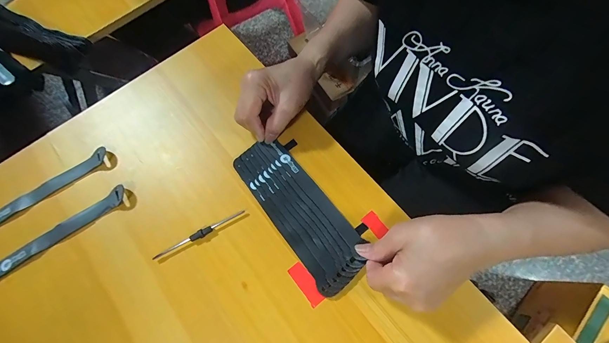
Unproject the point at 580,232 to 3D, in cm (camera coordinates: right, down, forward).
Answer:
(26.9, 5.9, 27.3)

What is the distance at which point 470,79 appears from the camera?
0.243 meters

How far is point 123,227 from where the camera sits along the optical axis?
0.346 m

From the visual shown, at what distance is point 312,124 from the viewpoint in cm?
37.0

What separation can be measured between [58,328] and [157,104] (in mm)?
301

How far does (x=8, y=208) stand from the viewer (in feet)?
1.138

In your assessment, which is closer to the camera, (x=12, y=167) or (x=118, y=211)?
(x=118, y=211)

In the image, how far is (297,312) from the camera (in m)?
0.303

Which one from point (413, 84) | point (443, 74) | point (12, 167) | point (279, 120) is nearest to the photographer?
point (443, 74)

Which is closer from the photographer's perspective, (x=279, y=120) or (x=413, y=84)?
(x=413, y=84)

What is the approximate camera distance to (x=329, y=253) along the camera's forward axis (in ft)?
1.039

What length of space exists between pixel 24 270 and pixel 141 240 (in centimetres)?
12.8

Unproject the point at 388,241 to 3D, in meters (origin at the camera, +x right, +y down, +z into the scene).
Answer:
(0.085, 0.070, 0.280)

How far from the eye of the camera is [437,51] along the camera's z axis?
0.256 metres

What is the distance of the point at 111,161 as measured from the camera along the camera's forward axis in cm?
36.8

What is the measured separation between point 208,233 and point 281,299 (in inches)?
4.44

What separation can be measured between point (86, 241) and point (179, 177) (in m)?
0.130

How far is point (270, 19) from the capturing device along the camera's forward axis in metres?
1.206

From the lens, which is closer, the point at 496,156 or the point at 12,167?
the point at 496,156

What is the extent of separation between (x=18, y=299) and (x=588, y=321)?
0.991 meters

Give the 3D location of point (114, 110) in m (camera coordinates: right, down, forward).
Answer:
(-0.266, -0.085, 0.393)

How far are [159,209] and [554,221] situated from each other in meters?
0.433

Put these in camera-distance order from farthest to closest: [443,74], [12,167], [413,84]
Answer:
[12,167], [413,84], [443,74]
